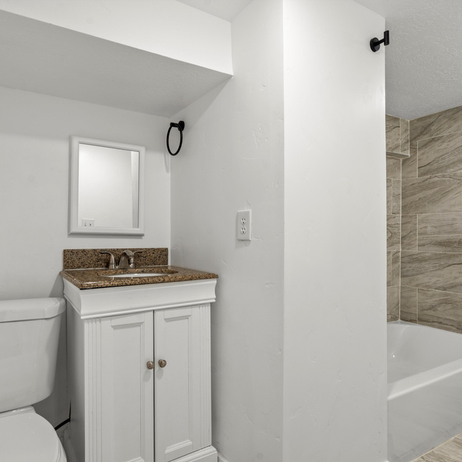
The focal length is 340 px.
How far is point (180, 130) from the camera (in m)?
2.037
